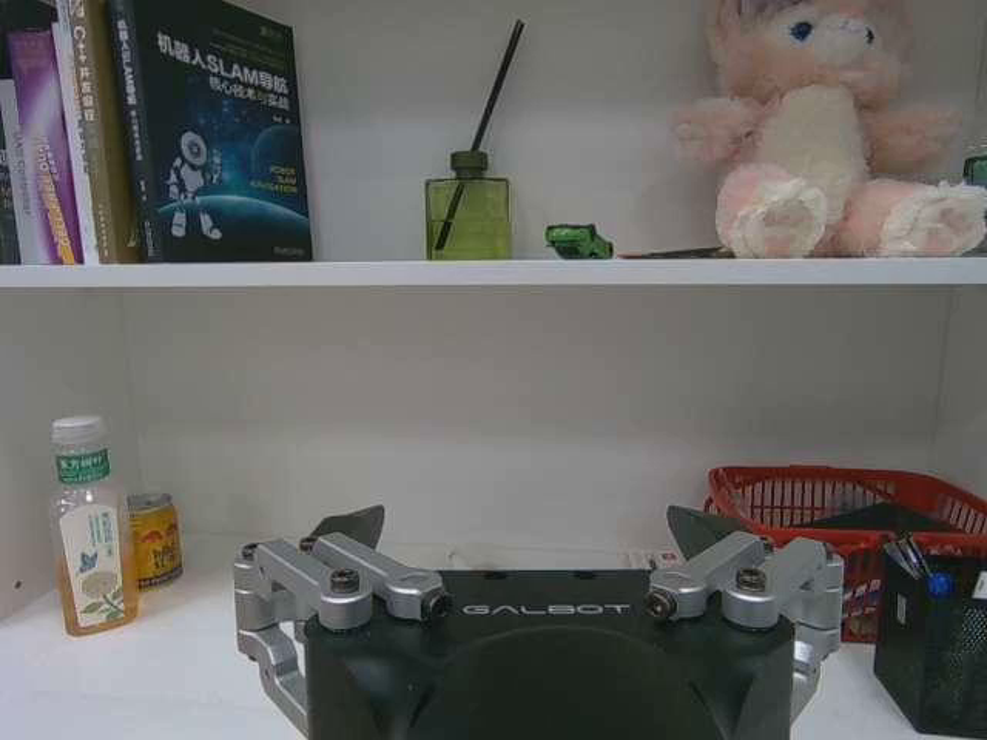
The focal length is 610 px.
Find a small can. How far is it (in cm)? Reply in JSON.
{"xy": [151, 540], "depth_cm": 64.2}
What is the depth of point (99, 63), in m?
0.505
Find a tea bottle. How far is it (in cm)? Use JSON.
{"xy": [87, 526], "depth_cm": 55.2}
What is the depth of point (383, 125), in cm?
67.5
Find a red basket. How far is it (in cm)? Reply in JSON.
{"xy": [833, 500], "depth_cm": 68.2}
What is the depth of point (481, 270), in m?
0.406
